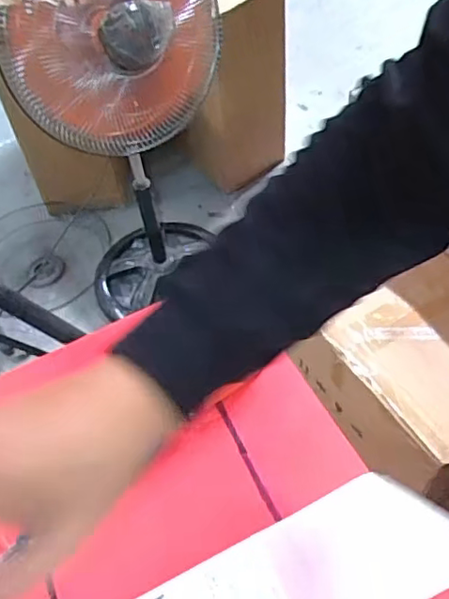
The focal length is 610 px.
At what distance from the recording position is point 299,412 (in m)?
0.570

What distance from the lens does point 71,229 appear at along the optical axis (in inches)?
71.59

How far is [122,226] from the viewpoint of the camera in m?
1.824

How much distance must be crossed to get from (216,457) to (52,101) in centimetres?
75.1

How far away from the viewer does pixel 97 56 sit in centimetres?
101.7

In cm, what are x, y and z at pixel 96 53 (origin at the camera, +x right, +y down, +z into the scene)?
(-21.6, -41.5, 100.8)

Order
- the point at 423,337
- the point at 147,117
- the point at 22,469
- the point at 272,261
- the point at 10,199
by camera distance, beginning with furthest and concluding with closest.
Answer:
the point at 10,199, the point at 147,117, the point at 423,337, the point at 272,261, the point at 22,469

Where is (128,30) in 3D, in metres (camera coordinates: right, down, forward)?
(-0.159, -0.445, 0.990)

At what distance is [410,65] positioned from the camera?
0.339m

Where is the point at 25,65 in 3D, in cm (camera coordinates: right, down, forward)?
(-32.4, -38.2, 97.9)

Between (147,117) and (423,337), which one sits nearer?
(423,337)

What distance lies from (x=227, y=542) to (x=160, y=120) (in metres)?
0.863

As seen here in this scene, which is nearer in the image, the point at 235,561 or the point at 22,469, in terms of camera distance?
the point at 22,469

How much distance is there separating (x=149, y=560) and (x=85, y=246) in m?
1.421

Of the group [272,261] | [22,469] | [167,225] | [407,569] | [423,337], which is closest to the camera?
[22,469]

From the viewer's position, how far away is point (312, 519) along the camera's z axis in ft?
1.687

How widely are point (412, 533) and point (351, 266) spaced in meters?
0.262

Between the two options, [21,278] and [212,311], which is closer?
[212,311]

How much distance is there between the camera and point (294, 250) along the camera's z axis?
339mm

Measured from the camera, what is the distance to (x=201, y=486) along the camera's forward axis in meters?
0.537

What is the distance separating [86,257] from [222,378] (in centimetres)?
155.8

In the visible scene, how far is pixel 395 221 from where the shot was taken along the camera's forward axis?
342 millimetres

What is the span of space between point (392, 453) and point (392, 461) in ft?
0.037
